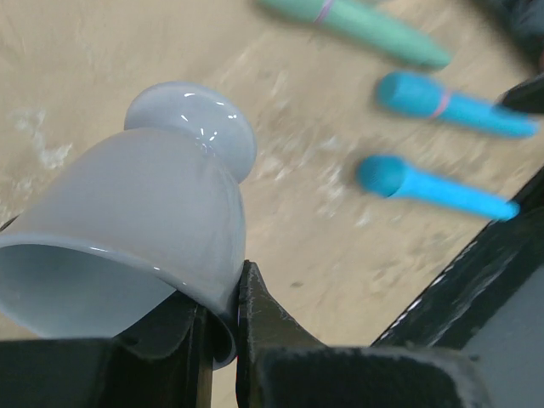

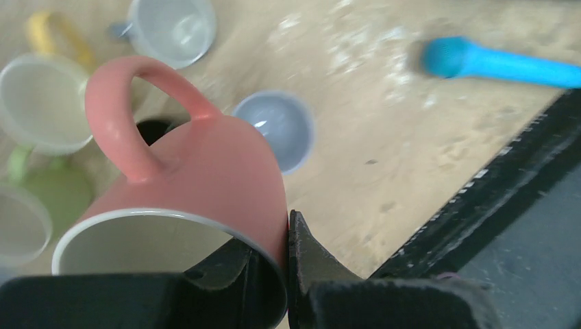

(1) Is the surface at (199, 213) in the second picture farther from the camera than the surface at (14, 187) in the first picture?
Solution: no
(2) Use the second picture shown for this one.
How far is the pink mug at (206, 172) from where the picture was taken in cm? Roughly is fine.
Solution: 11 cm
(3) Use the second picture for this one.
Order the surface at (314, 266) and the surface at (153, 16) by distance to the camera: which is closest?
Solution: the surface at (314, 266)
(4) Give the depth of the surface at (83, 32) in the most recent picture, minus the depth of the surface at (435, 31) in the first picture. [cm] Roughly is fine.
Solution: -12 cm
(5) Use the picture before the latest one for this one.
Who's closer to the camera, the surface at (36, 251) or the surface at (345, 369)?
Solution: the surface at (345, 369)
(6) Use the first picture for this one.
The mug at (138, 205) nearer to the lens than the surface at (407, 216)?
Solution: yes
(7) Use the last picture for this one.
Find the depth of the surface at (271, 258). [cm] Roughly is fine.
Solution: 9 cm
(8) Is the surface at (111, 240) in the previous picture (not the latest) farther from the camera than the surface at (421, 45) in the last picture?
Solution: no
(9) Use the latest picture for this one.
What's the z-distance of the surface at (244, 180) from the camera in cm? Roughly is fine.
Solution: 11 cm
